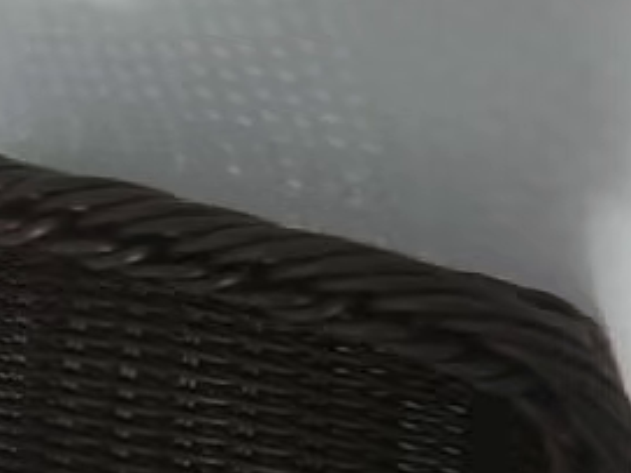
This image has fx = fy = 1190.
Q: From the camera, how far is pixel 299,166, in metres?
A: Measured from the camera, pixel 299,166 is 0.313 m away.
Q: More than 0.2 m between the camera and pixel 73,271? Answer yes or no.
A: yes
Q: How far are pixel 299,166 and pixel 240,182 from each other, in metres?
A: The estimated distance from pixel 240,182 to pixel 299,166 is 0.017 m.
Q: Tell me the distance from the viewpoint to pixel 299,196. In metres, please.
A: Pixel 299,196 lies at roughly 0.312 m from the camera.
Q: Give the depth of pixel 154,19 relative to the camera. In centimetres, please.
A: Measured from the camera, pixel 154,19 is 33.2 cm away.
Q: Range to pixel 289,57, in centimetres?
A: Seen from the camera, pixel 289,57 lies at a depth of 31.3 cm.
